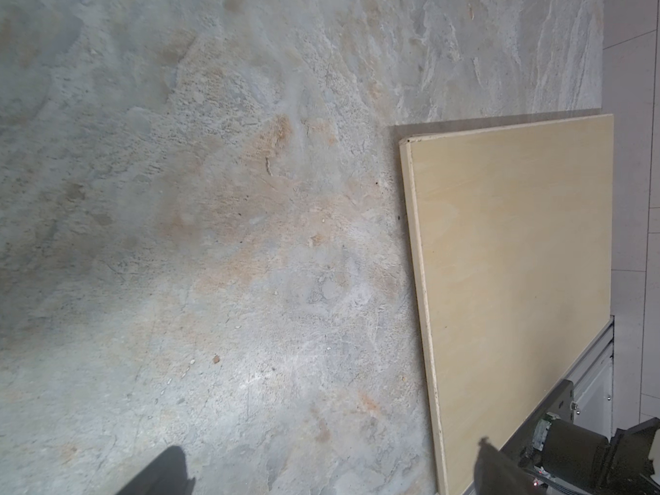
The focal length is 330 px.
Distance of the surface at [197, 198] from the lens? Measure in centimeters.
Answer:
16.2
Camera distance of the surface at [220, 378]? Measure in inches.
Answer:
6.7
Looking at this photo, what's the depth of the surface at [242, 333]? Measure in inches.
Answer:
7.0
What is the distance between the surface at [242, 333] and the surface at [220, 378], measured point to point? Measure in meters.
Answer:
0.024
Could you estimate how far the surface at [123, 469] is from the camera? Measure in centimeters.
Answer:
14.6
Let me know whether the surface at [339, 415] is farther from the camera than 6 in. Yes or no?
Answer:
Yes
